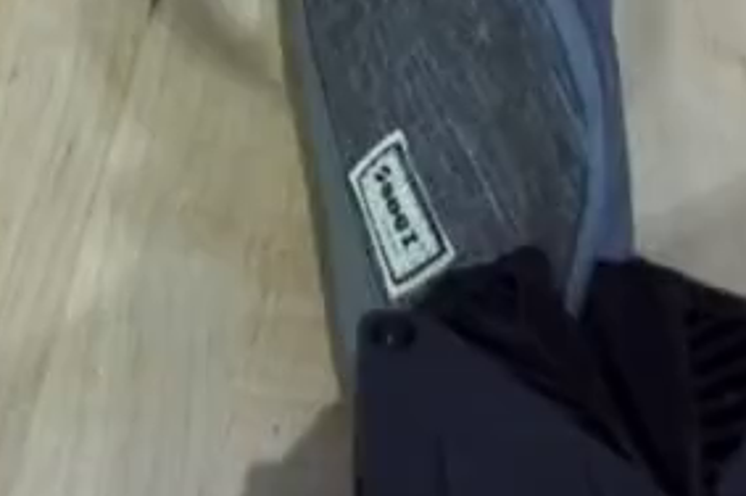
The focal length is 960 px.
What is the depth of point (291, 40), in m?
0.315
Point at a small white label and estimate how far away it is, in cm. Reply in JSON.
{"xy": [412, 246], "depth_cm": 22.5}
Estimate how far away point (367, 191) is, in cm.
23.4
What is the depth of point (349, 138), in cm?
24.0
